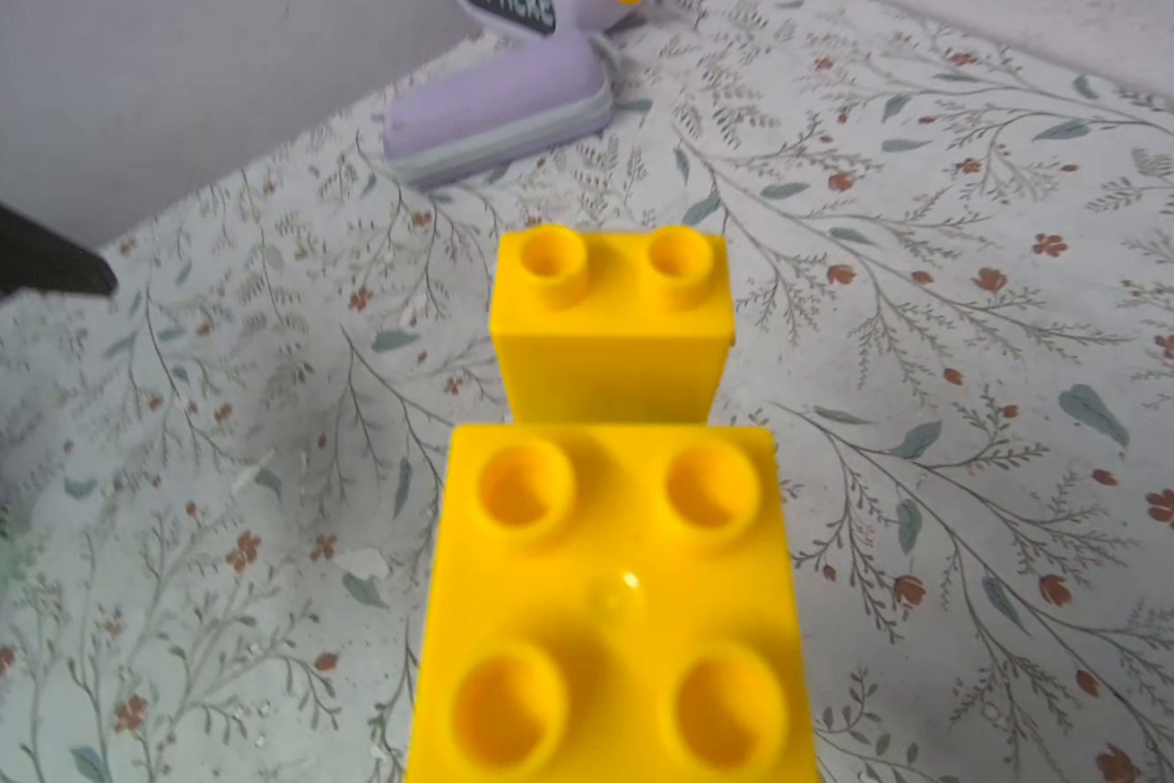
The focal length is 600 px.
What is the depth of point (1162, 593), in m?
0.23
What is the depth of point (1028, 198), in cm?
35.3
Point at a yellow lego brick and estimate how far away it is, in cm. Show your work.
Pixel: (610, 314)
Edges: (490, 323), (734, 325)
Size in the image = sqrt((734 - 490)^2 + (325 - 323)^2) = 244 px
Actual size ≈ 3.1 cm
Depth = focal length * actual size / size in the image = 600 * 3.1 / 244 = 7.6 cm
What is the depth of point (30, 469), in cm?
38.1
